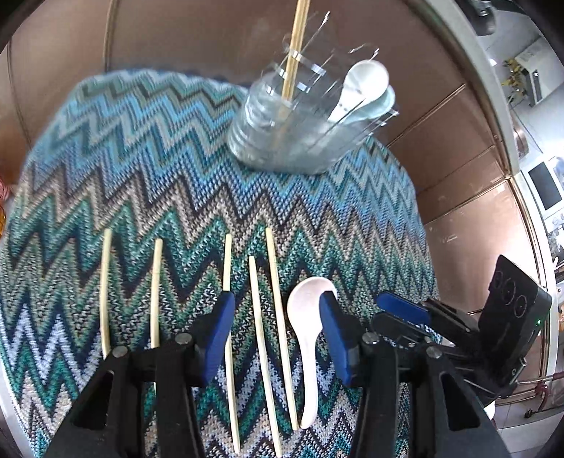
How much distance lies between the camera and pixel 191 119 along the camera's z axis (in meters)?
0.220

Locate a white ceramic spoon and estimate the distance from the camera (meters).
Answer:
(306, 337), 0.179 meters

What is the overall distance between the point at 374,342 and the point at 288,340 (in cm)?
12.1

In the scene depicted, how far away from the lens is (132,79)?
0.655 feet

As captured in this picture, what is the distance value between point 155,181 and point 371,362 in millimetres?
204

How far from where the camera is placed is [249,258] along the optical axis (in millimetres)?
189

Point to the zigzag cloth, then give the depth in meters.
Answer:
[171, 167], 0.187 meters

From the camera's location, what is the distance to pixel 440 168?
20.05 inches

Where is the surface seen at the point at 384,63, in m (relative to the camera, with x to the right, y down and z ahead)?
(0.163, -0.263, 0.252)

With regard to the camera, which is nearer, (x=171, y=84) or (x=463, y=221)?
(x=171, y=84)

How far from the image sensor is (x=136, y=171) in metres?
0.167

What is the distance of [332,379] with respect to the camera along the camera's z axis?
179 millimetres

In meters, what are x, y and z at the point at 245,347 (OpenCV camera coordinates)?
(-0.029, 0.094, 0.159)

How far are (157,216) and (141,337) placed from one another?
0.099 metres

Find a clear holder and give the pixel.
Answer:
(299,127)

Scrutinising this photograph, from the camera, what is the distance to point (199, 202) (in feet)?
0.619

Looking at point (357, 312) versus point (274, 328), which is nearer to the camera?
point (274, 328)

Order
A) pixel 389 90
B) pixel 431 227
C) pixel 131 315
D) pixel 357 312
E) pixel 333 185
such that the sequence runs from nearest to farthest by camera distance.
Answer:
pixel 131 315, pixel 389 90, pixel 357 312, pixel 333 185, pixel 431 227

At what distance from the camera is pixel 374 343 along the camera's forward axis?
7.3cm

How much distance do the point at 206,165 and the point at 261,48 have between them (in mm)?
198
